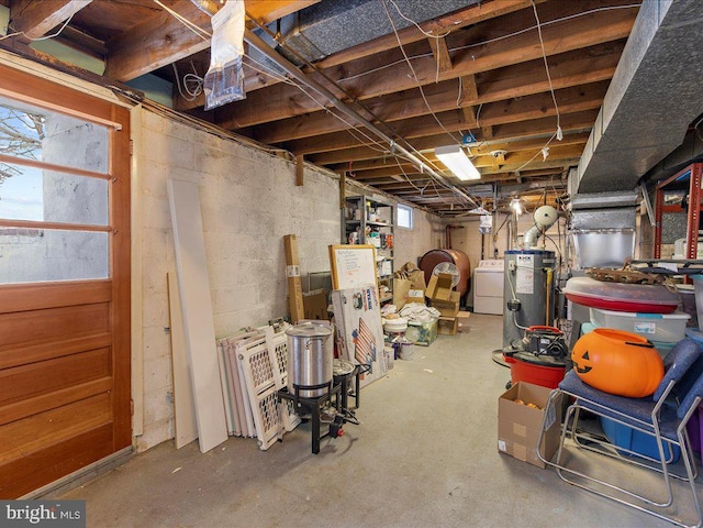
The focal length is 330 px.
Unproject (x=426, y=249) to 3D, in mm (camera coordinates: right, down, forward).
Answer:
(1749, -345, 7621)

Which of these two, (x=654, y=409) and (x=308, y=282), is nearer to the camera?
(x=654, y=409)

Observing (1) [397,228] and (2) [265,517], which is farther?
(1) [397,228]

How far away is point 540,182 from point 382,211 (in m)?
2.39

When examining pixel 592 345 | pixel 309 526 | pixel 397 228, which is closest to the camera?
pixel 309 526

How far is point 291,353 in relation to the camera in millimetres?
2170

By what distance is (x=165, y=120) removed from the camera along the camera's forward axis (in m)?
2.23

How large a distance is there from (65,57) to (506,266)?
456 centimetres

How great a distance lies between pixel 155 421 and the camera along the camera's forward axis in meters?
2.18

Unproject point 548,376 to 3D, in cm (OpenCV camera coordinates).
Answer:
(155, 89, 258)

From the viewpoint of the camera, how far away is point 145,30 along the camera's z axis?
1.78 m

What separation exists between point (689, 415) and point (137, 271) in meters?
3.01

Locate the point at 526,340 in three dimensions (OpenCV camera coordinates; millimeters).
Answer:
(1537, 670, 2877)

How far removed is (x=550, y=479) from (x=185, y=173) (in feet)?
9.98

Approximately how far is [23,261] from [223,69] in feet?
4.77

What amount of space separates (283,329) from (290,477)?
1.18 metres

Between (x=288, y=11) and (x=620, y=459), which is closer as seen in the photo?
(x=288, y=11)

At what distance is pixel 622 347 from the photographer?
1779 mm

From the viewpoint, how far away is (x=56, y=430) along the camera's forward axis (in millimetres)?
1748

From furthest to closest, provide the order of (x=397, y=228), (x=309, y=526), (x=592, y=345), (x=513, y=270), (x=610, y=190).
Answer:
(x=397, y=228), (x=513, y=270), (x=610, y=190), (x=592, y=345), (x=309, y=526)

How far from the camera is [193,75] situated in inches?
89.6

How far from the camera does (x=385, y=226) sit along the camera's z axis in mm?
4980

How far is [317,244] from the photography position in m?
3.83
